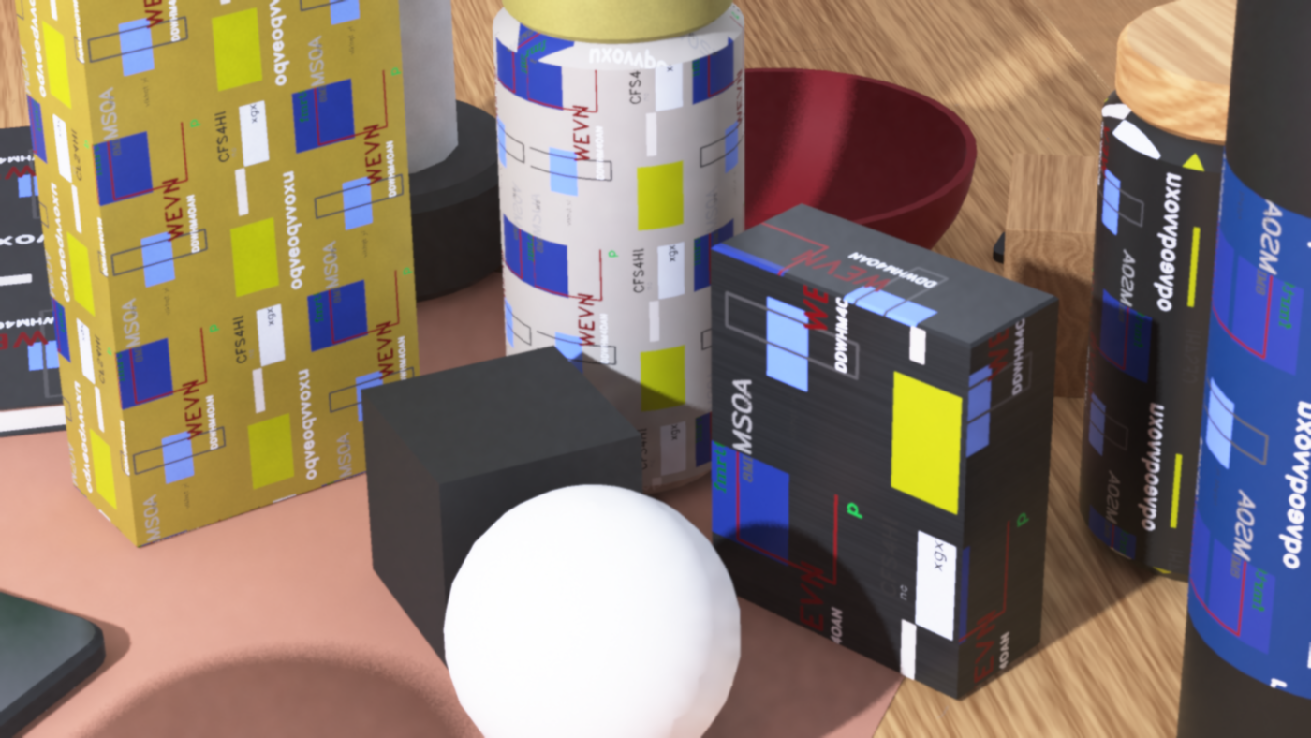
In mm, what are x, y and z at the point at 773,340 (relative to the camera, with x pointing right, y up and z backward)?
(28, 7, -712)

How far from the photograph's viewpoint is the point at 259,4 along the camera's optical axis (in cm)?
73.6

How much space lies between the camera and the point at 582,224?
0.758m

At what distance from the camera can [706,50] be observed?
2.444 feet

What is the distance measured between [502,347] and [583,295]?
11.2 cm

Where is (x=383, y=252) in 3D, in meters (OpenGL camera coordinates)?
(-0.071, 0.030, -0.786)

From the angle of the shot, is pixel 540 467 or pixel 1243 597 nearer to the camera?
pixel 1243 597

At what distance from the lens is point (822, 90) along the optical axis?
947 millimetres

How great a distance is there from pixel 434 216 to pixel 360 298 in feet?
0.341

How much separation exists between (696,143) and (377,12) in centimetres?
8.6

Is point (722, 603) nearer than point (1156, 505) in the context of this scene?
Yes

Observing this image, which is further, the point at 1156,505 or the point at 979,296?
the point at 1156,505

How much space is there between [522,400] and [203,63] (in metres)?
0.113

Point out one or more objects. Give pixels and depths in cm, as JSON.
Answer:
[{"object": "box", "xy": [882, 444], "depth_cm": 69.9}]

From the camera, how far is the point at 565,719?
0.652m

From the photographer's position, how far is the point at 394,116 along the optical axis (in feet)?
2.532

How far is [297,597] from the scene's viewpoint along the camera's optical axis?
0.758 metres

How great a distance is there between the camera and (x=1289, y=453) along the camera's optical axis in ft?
2.037
